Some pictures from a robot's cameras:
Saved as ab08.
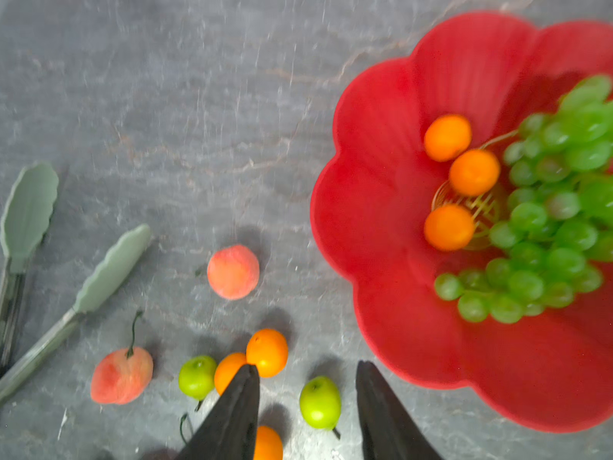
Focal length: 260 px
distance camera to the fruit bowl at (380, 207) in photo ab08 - 22.0 centimetres.
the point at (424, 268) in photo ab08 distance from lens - 21.4 centimetres.
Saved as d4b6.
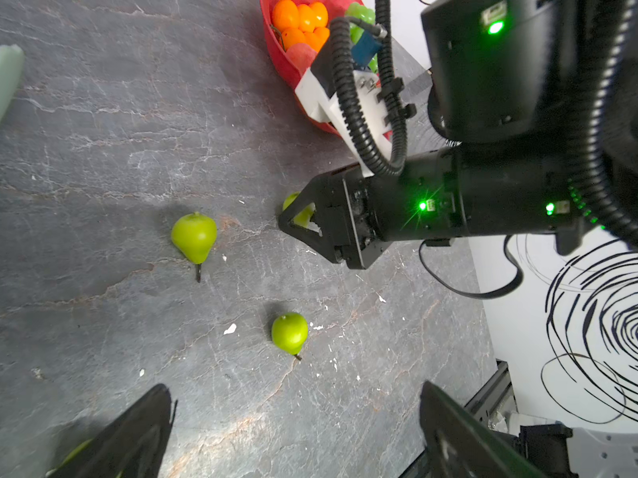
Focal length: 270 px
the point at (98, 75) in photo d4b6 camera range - 17.9 centimetres.
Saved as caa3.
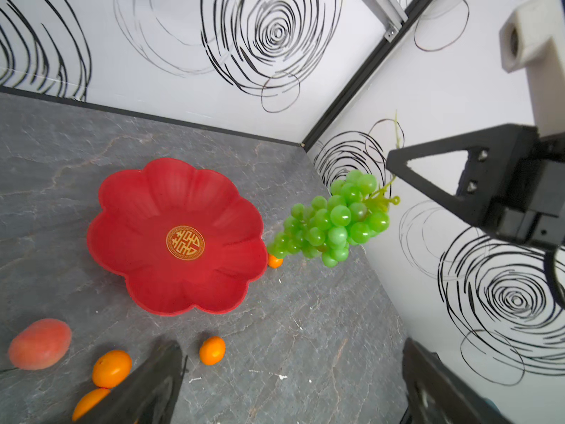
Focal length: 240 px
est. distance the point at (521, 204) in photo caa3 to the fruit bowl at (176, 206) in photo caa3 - 44.1 centimetres.
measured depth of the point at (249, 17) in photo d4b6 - 30.1 centimetres.
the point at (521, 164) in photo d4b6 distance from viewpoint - 14.4 centimetres.
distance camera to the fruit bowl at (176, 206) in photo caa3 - 42.9 centimetres.
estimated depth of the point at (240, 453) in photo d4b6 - 19.3 centimetres.
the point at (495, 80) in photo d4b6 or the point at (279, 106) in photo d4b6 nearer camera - The point at (495, 80) in photo d4b6.
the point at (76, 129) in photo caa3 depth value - 40.7 centimetres.
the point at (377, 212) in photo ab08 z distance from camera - 21.9 centimetres.
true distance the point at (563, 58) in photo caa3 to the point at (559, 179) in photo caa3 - 7.2 centimetres.
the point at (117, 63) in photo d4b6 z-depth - 18.9 centimetres.
